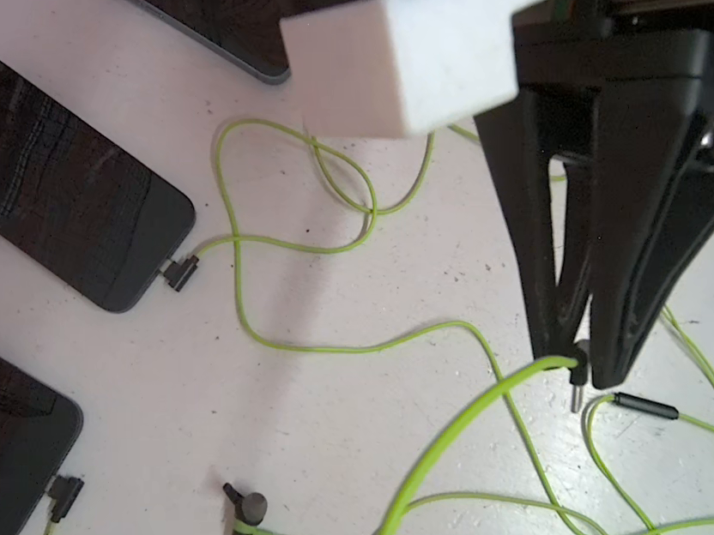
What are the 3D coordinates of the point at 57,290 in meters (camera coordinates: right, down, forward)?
(-0.157, 0.011, 0.302)

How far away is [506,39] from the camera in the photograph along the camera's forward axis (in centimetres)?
9.4

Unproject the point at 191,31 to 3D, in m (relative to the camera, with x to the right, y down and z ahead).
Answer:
(-0.097, -0.130, 0.343)

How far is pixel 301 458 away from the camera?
294 millimetres

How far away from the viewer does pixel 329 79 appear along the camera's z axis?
10.0 cm

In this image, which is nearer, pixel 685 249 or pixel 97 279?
pixel 685 249

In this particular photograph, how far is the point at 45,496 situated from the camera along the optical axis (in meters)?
0.277

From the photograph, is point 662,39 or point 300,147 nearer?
point 662,39

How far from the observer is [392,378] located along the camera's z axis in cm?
30.9

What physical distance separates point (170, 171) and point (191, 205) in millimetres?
25

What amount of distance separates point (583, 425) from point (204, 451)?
20.4 centimetres

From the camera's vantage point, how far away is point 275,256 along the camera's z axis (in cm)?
31.9

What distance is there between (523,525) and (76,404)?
0.773ft

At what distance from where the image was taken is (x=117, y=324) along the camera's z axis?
0.301 metres

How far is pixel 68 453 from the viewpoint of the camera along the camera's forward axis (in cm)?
28.0

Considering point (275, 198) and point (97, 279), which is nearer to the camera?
point (97, 279)

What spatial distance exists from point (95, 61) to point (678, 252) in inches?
12.51

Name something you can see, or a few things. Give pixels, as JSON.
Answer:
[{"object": "thin yellow-green earphone cable", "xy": [443, 440]}]
